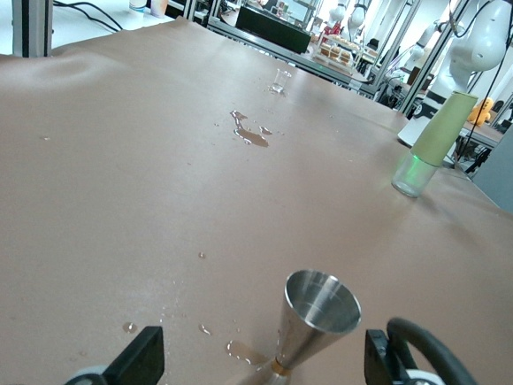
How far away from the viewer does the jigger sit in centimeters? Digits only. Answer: 21.3
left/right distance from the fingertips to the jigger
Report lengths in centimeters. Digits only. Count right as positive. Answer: 3.2
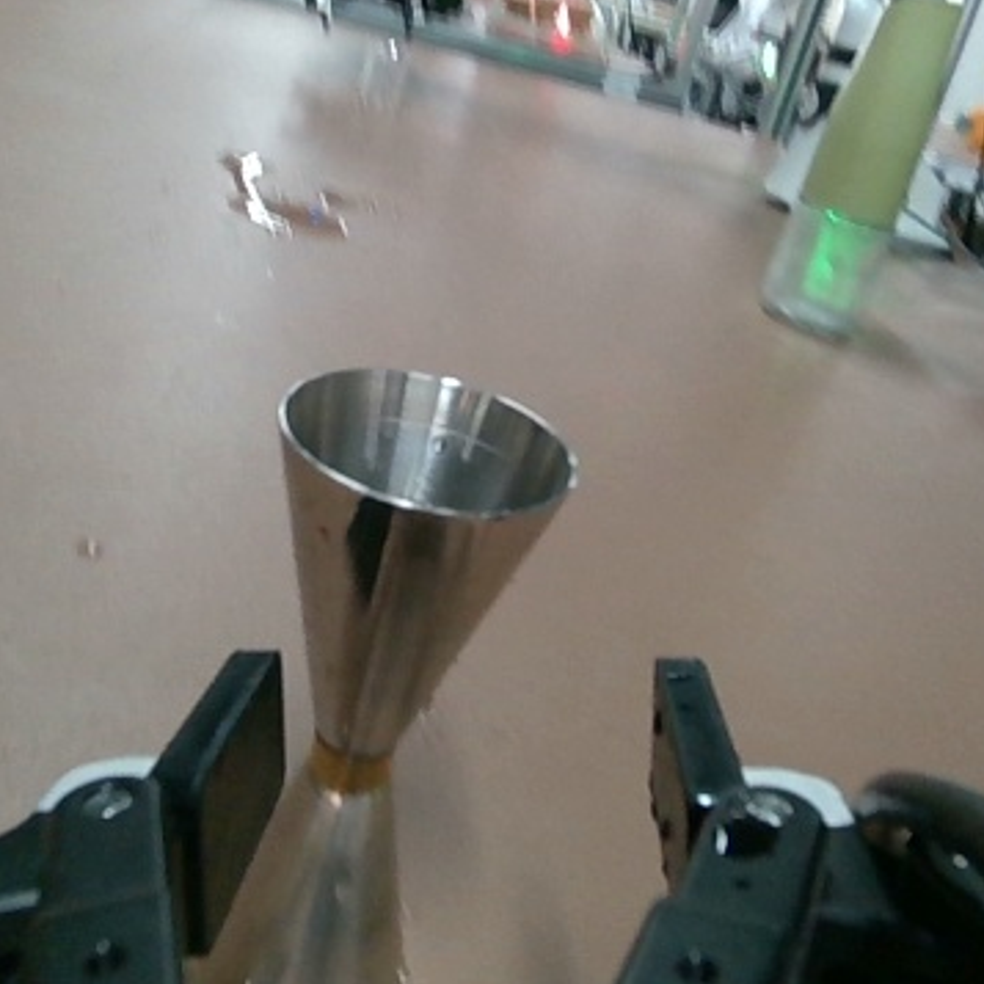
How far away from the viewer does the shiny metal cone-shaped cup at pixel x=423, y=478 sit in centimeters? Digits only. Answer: 17.3
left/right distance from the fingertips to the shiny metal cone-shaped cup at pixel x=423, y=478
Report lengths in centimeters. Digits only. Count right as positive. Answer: -0.7
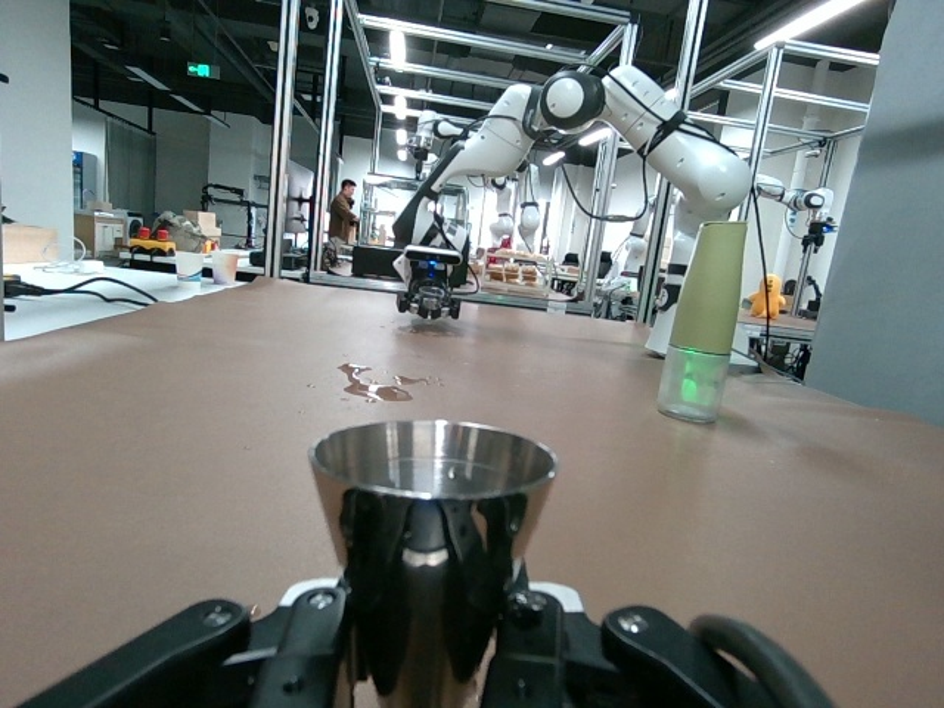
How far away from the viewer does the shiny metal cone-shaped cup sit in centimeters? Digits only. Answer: 9.7
